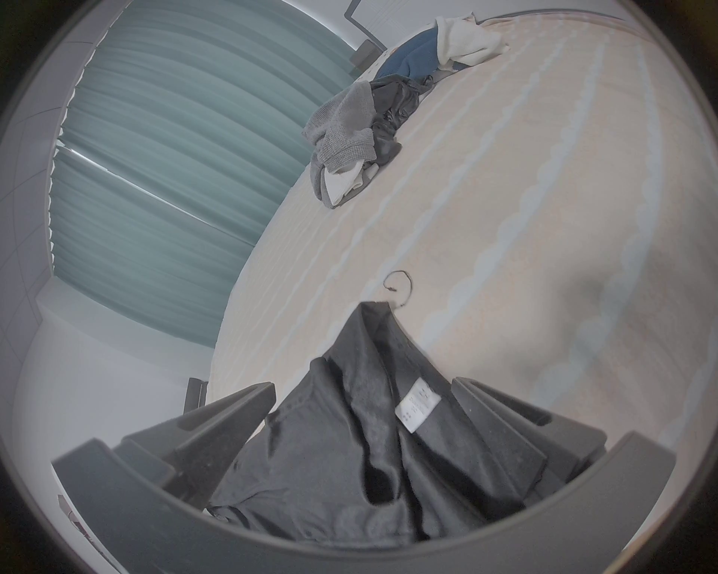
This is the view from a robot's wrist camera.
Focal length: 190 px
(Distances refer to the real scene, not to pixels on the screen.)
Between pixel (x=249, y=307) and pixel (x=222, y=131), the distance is 51 inches.
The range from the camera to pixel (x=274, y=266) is 21 inches.
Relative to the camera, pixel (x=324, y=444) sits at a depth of 5 inches.
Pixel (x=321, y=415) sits 6 inches from the camera.
